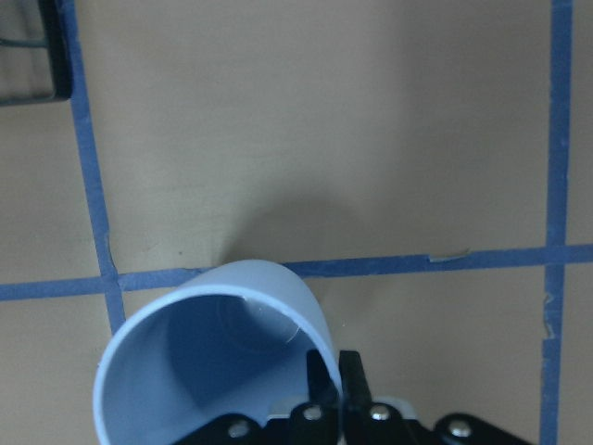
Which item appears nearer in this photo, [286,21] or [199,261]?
[286,21]

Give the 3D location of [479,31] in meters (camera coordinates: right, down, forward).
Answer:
(0.087, -0.093, 0.206)

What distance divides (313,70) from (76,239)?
159 millimetres

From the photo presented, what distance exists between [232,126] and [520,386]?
0.694 feet

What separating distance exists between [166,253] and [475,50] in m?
0.190

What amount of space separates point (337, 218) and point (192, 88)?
101mm

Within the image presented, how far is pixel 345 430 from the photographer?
0.121 meters

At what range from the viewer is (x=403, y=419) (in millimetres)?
111

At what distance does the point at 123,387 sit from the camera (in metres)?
0.151

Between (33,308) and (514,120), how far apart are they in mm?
282

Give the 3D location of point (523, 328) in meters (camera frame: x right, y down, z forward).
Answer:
(0.121, 0.056, 0.232)

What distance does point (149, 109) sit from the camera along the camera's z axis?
0.224 meters

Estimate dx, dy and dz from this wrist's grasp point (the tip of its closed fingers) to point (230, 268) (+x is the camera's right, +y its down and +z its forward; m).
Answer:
(-0.044, -0.037, 0.035)

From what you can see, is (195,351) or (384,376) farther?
(384,376)

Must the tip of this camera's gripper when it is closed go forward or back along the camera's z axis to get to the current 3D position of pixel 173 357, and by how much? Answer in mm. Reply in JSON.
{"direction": "forward", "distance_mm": 28}

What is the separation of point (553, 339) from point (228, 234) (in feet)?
0.607

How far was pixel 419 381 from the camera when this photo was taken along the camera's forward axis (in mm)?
242

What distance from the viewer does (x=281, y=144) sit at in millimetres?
223

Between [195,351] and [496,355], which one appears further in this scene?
[496,355]

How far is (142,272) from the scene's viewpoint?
0.791 feet

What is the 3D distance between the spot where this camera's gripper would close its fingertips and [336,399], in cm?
3.5

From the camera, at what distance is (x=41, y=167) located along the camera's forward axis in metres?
0.234

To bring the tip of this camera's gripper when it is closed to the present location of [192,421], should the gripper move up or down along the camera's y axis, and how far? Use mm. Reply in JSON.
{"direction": "down", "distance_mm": 26}

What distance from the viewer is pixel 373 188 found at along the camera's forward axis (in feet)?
0.733

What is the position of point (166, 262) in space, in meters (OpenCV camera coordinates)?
(-0.074, 0.021, 0.239)
